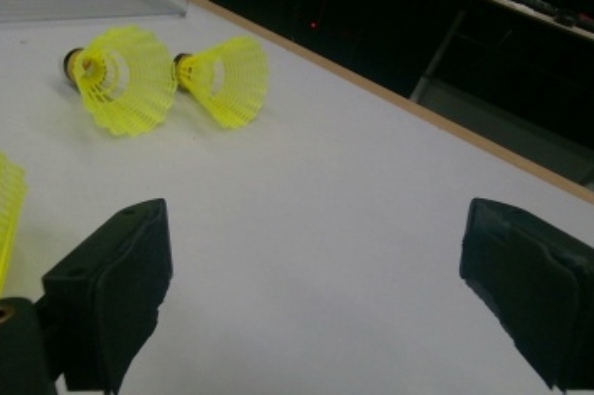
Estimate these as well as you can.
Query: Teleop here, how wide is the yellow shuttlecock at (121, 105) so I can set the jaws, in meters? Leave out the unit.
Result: 0.061
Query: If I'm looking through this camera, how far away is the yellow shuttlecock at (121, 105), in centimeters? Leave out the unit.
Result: 24.5
